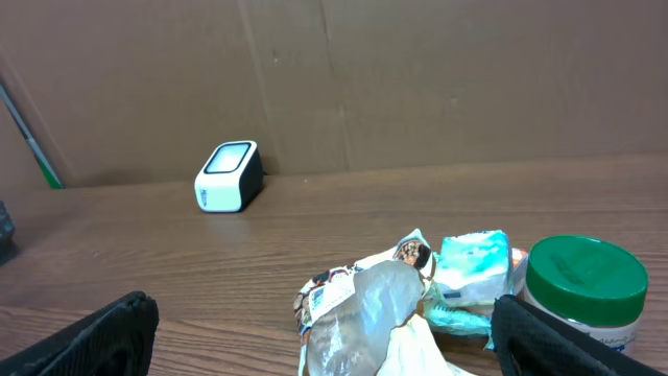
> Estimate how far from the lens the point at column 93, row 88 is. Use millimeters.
Depth: 744 mm.
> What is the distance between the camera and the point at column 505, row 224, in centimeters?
I'd estimate 41.2 cm.
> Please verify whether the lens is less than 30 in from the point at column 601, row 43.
Yes.
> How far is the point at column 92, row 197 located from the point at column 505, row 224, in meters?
Somewhere around 0.856 m.
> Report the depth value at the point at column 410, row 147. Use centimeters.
60.3 cm, roughly.
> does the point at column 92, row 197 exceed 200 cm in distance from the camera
No.
